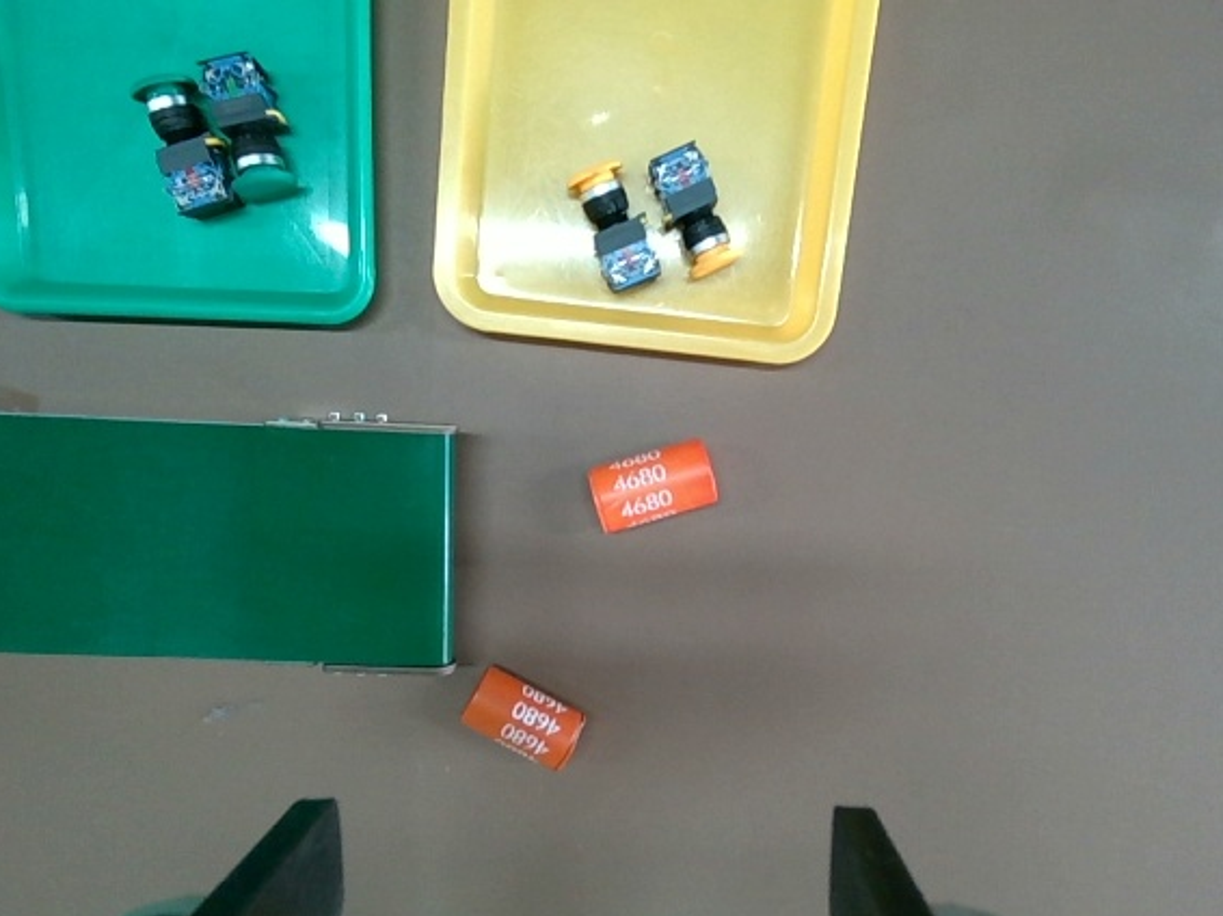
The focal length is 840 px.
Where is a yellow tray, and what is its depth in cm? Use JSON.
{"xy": [774, 132], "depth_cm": 55.7}
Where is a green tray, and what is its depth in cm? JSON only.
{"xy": [85, 240], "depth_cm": 54.7}
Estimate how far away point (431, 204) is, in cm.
55.5
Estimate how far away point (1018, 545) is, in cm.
62.0
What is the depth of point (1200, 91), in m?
0.569
